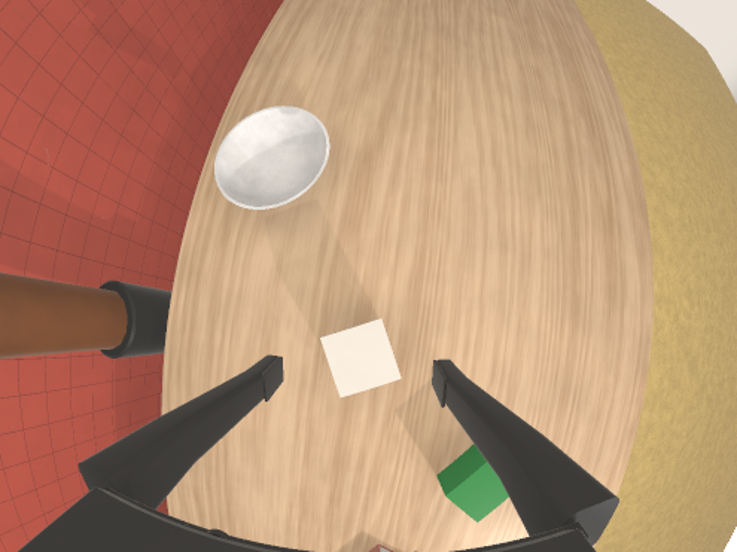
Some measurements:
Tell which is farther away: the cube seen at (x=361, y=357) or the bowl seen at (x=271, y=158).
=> The bowl is more distant.
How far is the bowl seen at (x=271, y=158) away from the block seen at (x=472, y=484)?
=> About 37.2 cm apart.
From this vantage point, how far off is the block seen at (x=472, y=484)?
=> Estimated at 21.2 cm.
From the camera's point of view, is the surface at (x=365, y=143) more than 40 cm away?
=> no
